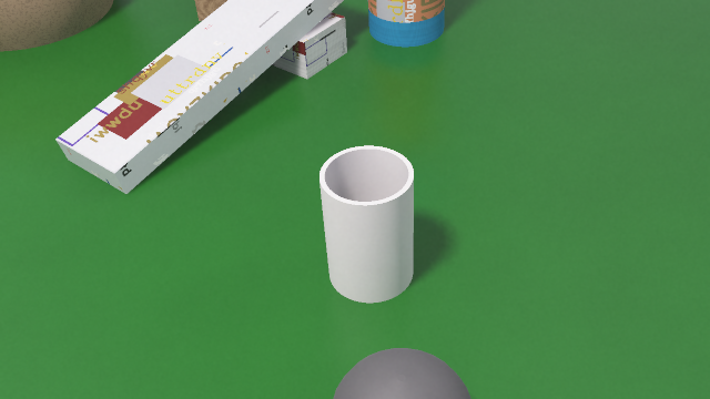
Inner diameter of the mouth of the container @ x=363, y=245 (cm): 2.9
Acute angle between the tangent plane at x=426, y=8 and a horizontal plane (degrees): 90
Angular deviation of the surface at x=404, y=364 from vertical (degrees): 75
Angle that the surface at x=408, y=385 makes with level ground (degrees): 9
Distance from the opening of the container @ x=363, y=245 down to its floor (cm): 4.4
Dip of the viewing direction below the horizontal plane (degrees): 41
